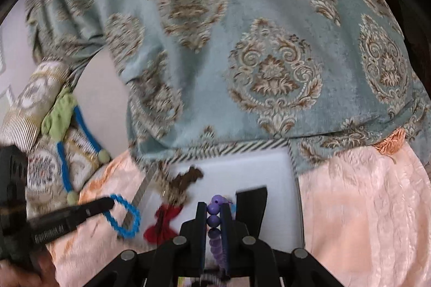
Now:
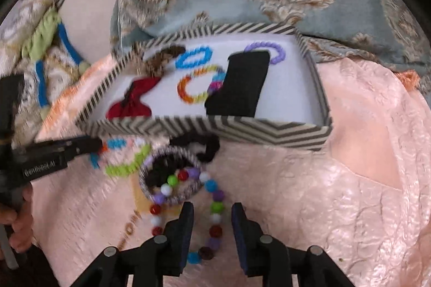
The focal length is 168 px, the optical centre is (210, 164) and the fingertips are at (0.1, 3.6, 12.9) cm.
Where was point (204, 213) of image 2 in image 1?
out of view
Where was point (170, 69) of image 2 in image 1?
[191, 193]
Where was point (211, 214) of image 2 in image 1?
out of view
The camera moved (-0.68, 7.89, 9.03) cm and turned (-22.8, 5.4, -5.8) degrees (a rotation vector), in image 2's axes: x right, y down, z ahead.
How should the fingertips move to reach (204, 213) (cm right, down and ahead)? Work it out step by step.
In image 1: out of view, so can't triangulate
Depth: about 12.7 cm
Right of the camera = (x - centre x) * depth / focal length = (204 - 210) * 12.7 / 168 = -0.5 cm
Down from the camera = (y - centre y) * depth / focal length = (213 - 164) * 12.7 / 168 = 3.7 cm
Offset = (right, down, depth) - fingertips = (-0.5, 3.7, 12.7) - (0.1, 3.6, 12.9) = (-0.6, 0.1, -0.2) cm
Is that point where the fingertips would close? yes
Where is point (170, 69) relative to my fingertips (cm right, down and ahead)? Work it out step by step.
In image 1: (191, 193)
Lens distortion: too large to triangulate
Depth: about 24.3 cm
Right of the camera: about -6.7 cm
Down from the camera: about -15.8 cm
Offset = (right, down, depth) - fingertips = (-6.7, -15.8, 24.3) - (0.1, 3.6, 12.9) = (-6.8, -19.4, 11.4) cm
Is that point where the fingertips would close? no
